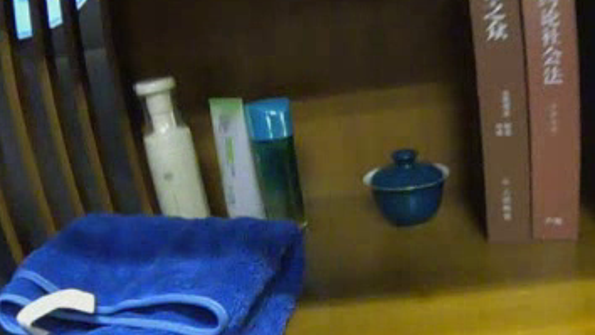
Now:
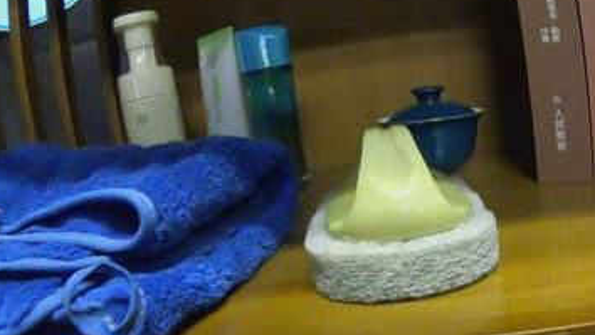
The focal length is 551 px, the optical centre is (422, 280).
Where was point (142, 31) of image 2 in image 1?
[162, 97]
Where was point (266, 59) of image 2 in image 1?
[271, 130]
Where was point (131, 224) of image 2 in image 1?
[211, 321]
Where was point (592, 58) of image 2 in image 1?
[536, 147]
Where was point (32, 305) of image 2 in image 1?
out of view
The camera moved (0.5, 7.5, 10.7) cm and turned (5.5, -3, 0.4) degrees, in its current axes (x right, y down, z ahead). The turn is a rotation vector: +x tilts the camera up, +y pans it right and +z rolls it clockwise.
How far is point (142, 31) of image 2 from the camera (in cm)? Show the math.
Same point in image 1: (162, 97)
Lens distortion: too large to triangulate
Depth ≈ 33.5 cm
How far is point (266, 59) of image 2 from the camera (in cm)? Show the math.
Same point in image 1: (271, 130)
Lens distortion: too large to triangulate
Depth ≈ 34.3 cm
